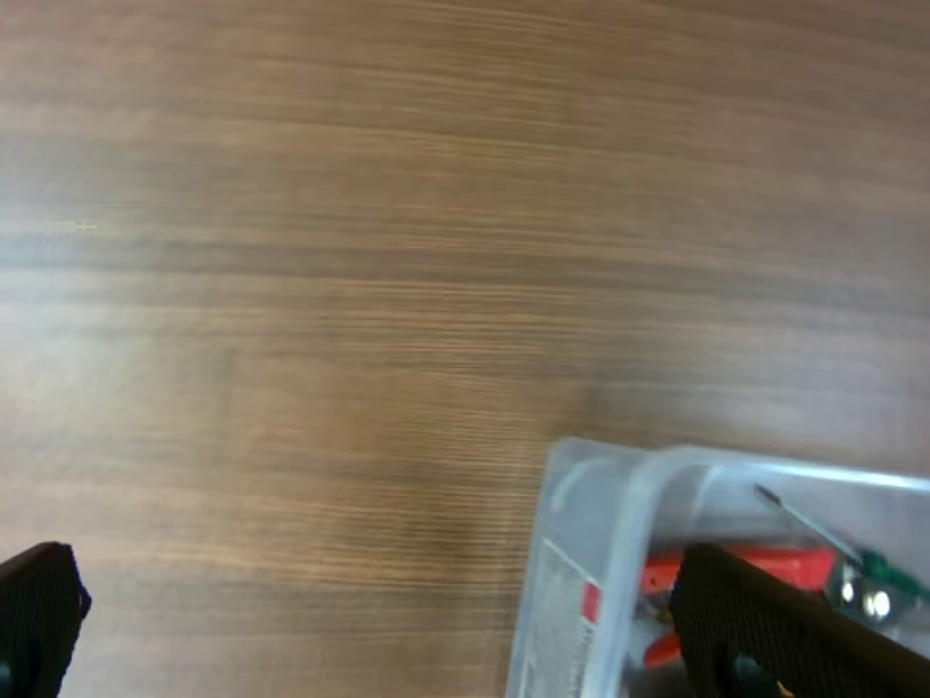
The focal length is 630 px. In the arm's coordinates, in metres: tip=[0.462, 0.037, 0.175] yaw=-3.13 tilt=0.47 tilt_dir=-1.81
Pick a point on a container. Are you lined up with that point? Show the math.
Container: pixel (634, 503)
Going straight down, the gripper lands at: (330, 424)
Gap right in the picture ≈ 0.092 m
Gap up in the picture ≈ -0.014 m
Picture right, in the arm's axes = (cos(yaw), sin(yaw)) = (cos(-3.13), sin(-3.13)) = (-1.000, -0.012)
Picture up, in the arm's axes = (-sin(yaw), cos(yaw)) = (0.012, -1.000)
Move = gap right × picture right + gap up × picture up = 0.092 × (-1.000, -0.012) + (-0.014) × (0.012, -1.000) = (-0.092, 0.013) m
Goal = tip + move = (0.462, 0.037) + (-0.092, 0.013) = (0.370, 0.050) m
Length of the move = √((-0.092)² + 0.013²) = 0.093 m
Lined up (within 0.02 m)? 0.093 ≥ 0.02, so no
